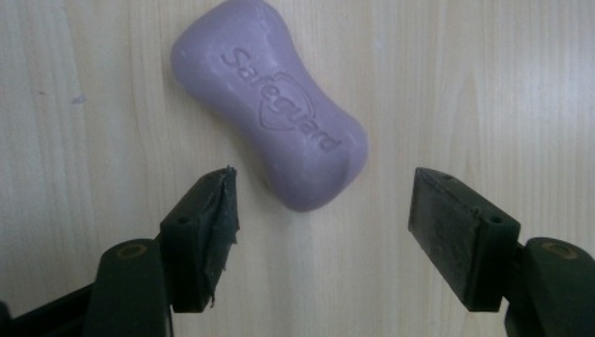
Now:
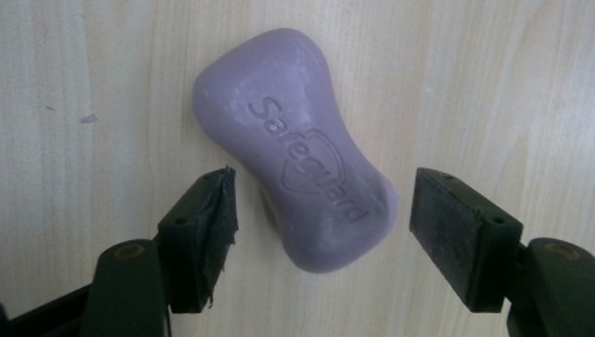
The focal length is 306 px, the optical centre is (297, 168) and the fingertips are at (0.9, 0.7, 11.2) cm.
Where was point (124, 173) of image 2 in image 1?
[117, 146]
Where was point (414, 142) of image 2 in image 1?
[375, 90]
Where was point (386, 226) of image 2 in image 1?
[359, 156]
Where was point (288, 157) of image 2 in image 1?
[262, 99]
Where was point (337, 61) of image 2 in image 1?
[295, 26]
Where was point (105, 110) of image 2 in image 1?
[94, 90]
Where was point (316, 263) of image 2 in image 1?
[303, 197]
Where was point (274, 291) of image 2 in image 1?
[272, 245]
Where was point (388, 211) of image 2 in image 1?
[357, 142]
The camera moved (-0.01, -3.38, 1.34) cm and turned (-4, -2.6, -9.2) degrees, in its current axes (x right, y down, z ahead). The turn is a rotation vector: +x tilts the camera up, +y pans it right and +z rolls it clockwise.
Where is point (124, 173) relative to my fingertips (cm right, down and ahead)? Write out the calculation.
Match in image 1: (117, 146)
Lens distortion: small
Corrected for the turn = (117, 146) rotated by (4, 2.6, 9.2) degrees = (141, 98)
Parallax in y = 98 - 173 = -75 px
Pixels from centre = 98 - 168 = -70 px
Depth = (focal length · move down - pixels from centre · move ahead) / parallax = (306 · (-3.38) - (-70) · 1.34) / (-75) = (-1034.28 - (-93.8)) / (-75) = -940.48 / (-75) = 12.5 cm
Right of the camera = (x - centre x) · depth / focal length = (124 - 297) · 12.5 / 306 = -7.1 cm
Down from the camera = (y - centre y) · depth / focal length = (173 - 168) · 12.5 / 306 = 0.2 cm
From the fingertips = (right, down, depth) - fingertips = (-7.1, 0.2, 12.5) - (0.9, 0.7, 11.2) = (-8.0, -0.5, 1.3) cm
Is that point where the fingertips would close? no
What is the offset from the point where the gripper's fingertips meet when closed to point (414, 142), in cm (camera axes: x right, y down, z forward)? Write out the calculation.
Match in image 1: (375, 90)
Lens distortion: small
Corrected for the turn = (375, 90) rotated by (4, 2.6, 9.2) degrees = (405, 81)
Parallax in y = 81 - 142 = -61 px
Pixels from centre = 81 - 168 = -87 px
Depth = (focal length · move down - pixels from centre · move ahead) / parallax = (306 · (-3.38) - (-87) · 1.34) / (-61) = (-1034.28 - (-116.58)) / (-61) = -917.7 / (-61) = 15.0 cm
Right of the camera = (x - centre x) · depth / focal length = (414 - 297) · 15.0 / 306 = 5.7 cm
Down from the camera = (y - centre y) · depth / focal length = (142 - 168) · 15.0 / 306 = -1.3 cm
From the fingertips = (right, down, depth) - fingertips = (5.7, -1.3, 15.0) - (0.9, 0.7, 11.2) = (4.8, -2.0, 3.8) cm
Is that point where the fingertips would close? no
